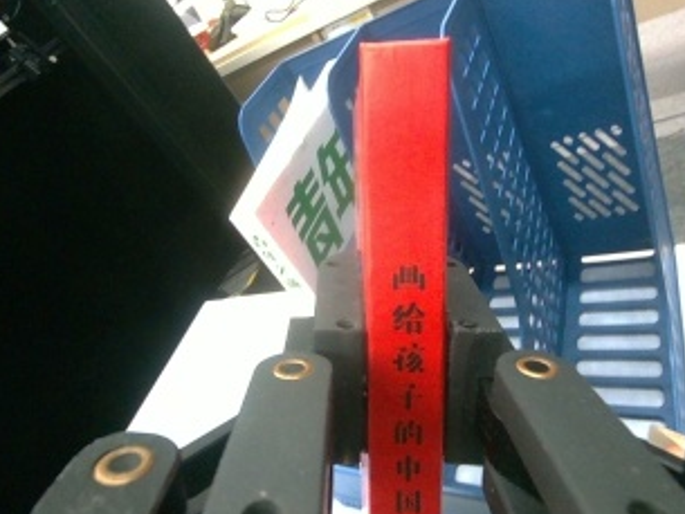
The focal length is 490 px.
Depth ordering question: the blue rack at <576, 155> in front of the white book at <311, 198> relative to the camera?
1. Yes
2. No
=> 2.
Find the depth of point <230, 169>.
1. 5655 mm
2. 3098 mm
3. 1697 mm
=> 3.
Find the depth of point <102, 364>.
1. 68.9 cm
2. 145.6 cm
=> 2.
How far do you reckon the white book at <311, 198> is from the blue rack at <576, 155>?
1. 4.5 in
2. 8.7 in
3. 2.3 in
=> 2.
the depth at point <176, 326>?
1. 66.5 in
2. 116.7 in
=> 1.
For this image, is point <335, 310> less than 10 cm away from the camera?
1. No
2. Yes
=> 2.
